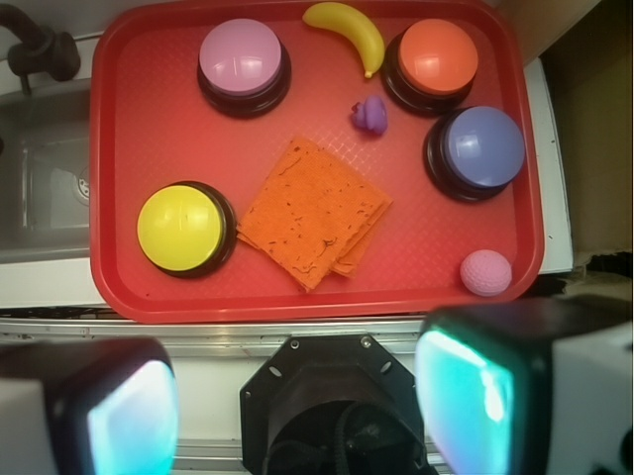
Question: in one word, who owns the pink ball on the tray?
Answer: unknown

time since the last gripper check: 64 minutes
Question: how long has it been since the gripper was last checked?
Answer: 64 minutes

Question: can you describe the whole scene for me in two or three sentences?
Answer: a red tray sits on a light surface next to a grey sink with a dark faucet. on it are four round push buttons with black bases, a yellow banana, a folded orange cloth, a pink ball and a small purple item. the robot's gripper shows along the bottom, with glowing teal fingertips.

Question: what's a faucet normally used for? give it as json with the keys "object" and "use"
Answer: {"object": "faucet", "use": "running water into a sink"}

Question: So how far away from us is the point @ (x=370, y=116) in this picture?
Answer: about 294 mm

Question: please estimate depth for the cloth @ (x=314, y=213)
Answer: about 288 mm

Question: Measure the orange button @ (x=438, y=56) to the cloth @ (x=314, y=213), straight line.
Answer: about 176 mm

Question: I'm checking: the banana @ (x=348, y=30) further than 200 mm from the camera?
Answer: yes

